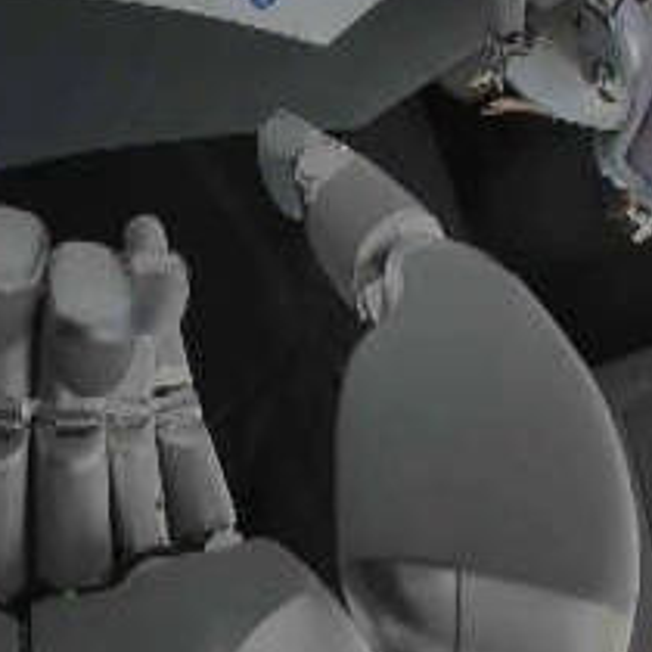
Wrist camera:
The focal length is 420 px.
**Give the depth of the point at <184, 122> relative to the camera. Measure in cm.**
35 centimetres

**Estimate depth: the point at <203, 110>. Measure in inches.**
14 inches

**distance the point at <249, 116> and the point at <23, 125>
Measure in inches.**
11 inches

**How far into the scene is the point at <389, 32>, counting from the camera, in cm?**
42 centimetres

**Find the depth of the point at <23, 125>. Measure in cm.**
20 centimetres

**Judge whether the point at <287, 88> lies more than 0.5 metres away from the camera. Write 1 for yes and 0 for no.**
0

